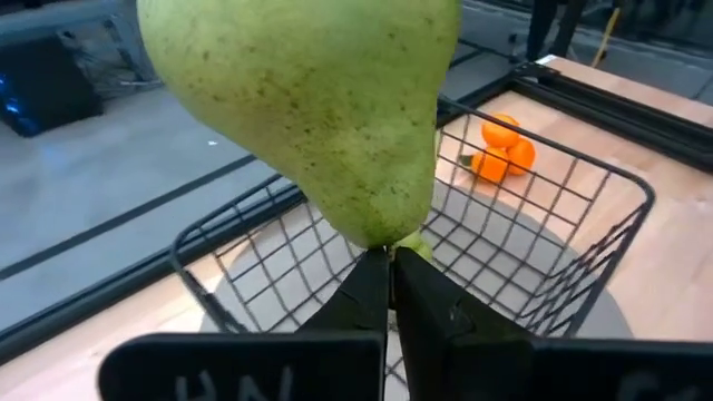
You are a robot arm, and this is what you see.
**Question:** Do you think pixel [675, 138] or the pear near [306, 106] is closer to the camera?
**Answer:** The pear near [306, 106]

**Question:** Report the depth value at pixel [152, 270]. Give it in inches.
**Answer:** About 14.9 inches

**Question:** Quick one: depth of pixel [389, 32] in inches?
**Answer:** About 2.9 inches

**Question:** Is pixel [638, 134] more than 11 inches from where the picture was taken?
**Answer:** Yep

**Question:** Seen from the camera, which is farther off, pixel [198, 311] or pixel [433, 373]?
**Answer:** Pixel [198, 311]

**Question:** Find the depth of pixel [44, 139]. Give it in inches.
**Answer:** About 91.0 inches

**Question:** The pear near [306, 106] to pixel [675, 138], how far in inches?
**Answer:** About 24.6 inches

